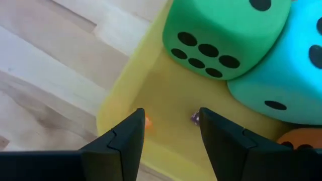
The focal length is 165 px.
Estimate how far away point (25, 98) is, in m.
0.16
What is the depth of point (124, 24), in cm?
18.7
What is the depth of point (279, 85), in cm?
12.1
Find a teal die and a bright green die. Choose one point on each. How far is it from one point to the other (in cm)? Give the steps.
Teal die: pixel (282, 79), depth ≈ 11.7 cm
Bright green die: pixel (220, 25), depth ≈ 10.8 cm
Offset in the image plane ≈ 5.9 cm
Depth offset = 11.7 − 10.8 = 0.9 cm
Total distance = √(offset in the image plane² + depth offset²) = √(5.9² + 0.9²) = 6.0 cm
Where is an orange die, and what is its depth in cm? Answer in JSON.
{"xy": [303, 142], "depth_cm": 14.6}
